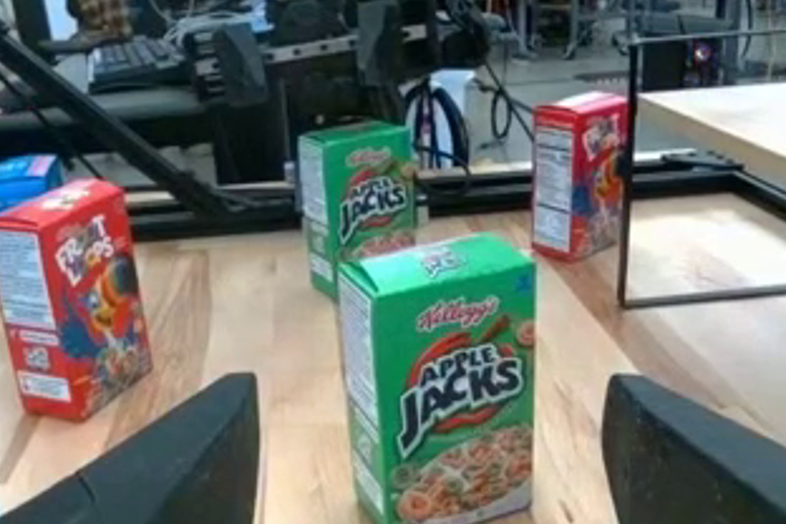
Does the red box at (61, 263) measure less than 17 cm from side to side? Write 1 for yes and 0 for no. 1
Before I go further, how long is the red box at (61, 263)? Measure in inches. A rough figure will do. I make the red box at (61, 263) about 5 in.
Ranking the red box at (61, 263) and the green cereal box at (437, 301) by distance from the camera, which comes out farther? Looks like the red box.
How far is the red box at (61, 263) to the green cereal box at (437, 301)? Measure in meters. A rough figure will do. About 0.23 m, straight-line.
